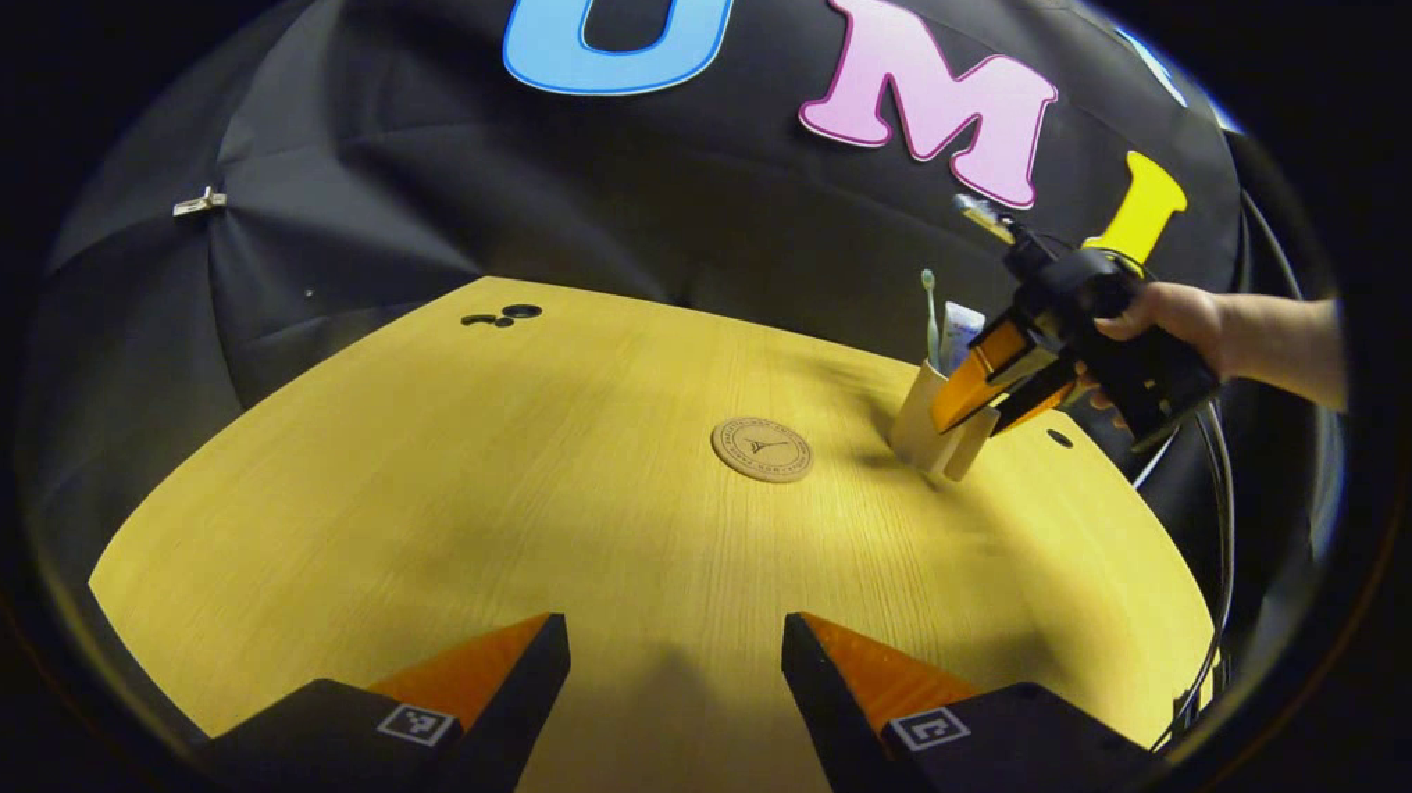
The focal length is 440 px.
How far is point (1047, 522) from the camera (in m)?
0.339
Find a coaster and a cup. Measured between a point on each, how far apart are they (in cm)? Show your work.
Coaster: pixel (760, 447), depth ≈ 36.3 cm
Cup: pixel (917, 420), depth ≈ 37.0 cm
Gap across the image ≈ 15.5 cm
Depth gap = 37.0 − 36.3 = 0.7 cm
Total distance = √(gap across the image² + depth gap²) = √(15.5² + 0.7²) = 15.5 cm
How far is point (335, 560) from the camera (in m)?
0.187
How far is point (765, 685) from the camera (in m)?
0.185
